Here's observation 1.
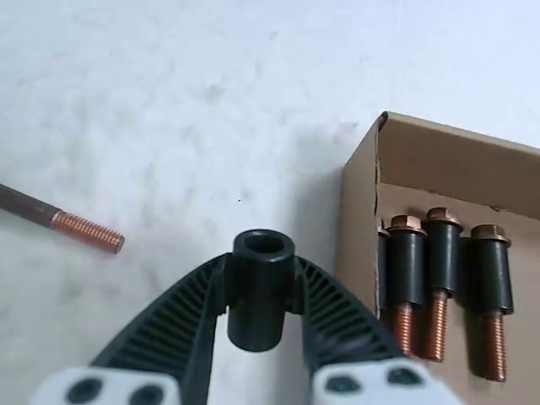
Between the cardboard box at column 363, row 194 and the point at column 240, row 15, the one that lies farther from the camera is the point at column 240, row 15.
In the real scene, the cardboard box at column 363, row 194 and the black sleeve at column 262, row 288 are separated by 7.8 centimetres, point to point.
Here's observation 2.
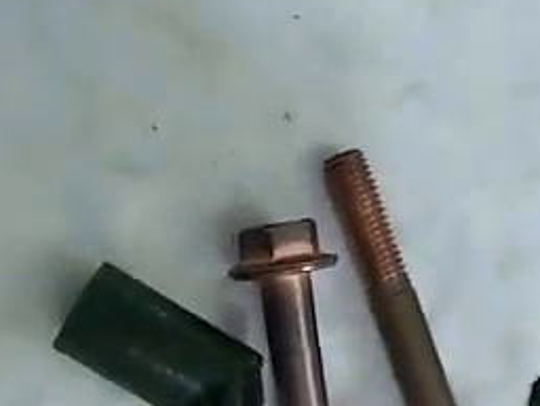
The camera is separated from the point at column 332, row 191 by 19.8 centimetres.
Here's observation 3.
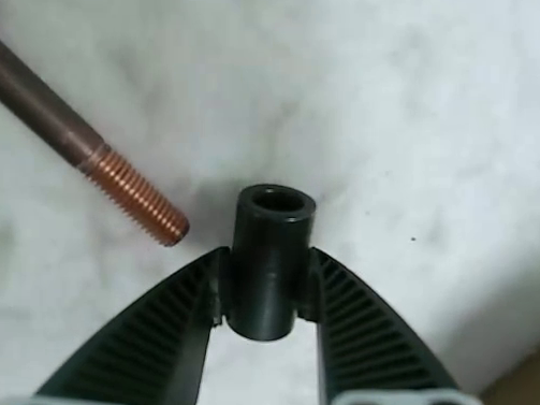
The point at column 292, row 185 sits 13.9 centimetres from the camera.
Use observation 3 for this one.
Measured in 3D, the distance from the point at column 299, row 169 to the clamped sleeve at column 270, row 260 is 2.9 centimetres.
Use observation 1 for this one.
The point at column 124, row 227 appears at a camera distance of 18.1 centimetres.
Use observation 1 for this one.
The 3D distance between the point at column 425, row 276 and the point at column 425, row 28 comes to 20.1 centimetres.
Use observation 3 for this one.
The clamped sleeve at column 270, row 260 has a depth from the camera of 12.2 centimetres.
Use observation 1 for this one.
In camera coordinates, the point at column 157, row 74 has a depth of 22.1 centimetres.
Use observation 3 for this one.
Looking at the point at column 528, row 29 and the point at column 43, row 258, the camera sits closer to the point at column 528, row 29.
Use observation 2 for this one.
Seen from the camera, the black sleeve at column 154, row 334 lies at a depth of 17.3 centimetres.
